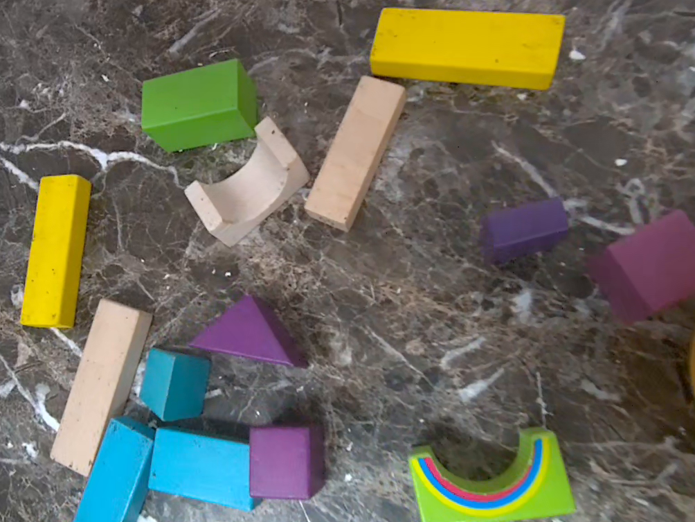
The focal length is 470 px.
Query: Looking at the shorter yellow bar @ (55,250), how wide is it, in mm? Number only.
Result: 33
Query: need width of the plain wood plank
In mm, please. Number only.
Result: 33
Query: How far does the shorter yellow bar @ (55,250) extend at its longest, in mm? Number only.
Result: 91
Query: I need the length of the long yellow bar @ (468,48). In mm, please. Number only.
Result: 90
